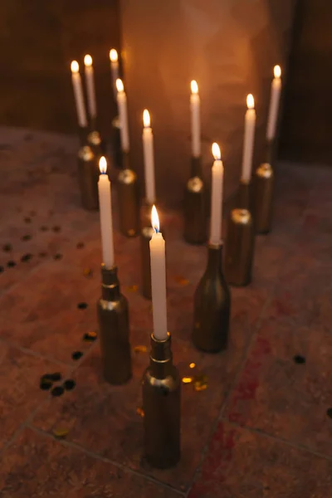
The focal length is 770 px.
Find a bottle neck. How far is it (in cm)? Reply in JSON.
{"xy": [109, 284], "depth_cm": 140.7}
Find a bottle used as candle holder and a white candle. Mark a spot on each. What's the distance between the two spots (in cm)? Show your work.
Bottle used as candle holder: at (162, 406), depth ≈ 127.0 cm
White candle: at (158, 279), depth ≈ 119.7 cm
Offset across the image ≈ 21.3 cm
Depth offset = 127.0 − 119.7 = 7.3 cm
Straight-line distance = √(offset across the image² + depth offset²) = √(21.3² + 7.3²) = 22.5 cm
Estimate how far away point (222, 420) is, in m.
1.427
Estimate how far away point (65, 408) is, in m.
1.455
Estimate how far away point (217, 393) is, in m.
1.486
